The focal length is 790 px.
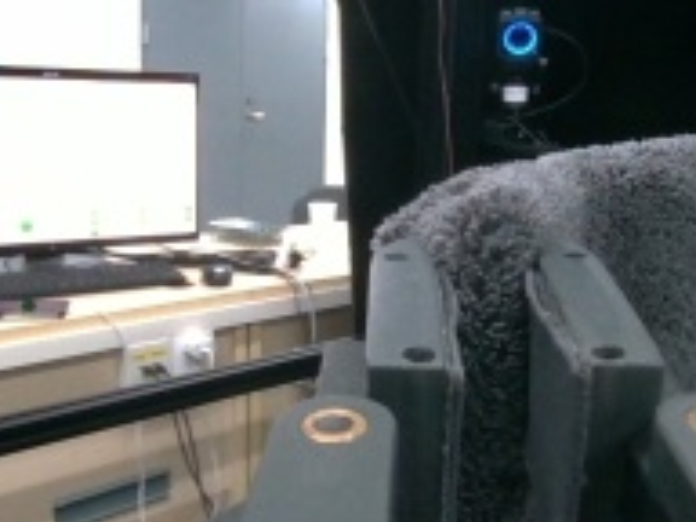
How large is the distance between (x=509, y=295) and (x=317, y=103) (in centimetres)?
529.4

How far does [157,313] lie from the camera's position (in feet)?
4.577

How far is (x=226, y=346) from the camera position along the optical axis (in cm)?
149.1

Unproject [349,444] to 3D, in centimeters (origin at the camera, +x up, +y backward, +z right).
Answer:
(-1.6, -7.0, 0.0)

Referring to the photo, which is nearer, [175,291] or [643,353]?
[643,353]

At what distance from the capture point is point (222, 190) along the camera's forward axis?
16.362ft

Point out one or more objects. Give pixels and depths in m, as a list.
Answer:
- towel [643, 241]: 0.140 m

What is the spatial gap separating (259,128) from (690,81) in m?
4.133

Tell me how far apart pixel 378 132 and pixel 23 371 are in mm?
679

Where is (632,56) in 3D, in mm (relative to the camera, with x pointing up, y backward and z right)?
(311, -1167, 433)

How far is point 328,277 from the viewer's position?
64.47 inches

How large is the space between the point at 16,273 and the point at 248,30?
11.980 feet

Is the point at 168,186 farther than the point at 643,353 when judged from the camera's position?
Yes

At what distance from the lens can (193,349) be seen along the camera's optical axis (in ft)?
4.680

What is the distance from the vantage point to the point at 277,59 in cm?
503.1

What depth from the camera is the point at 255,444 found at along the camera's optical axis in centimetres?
159.2

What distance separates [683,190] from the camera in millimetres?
149

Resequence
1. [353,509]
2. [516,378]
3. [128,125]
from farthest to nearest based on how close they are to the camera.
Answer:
[128,125] > [516,378] > [353,509]
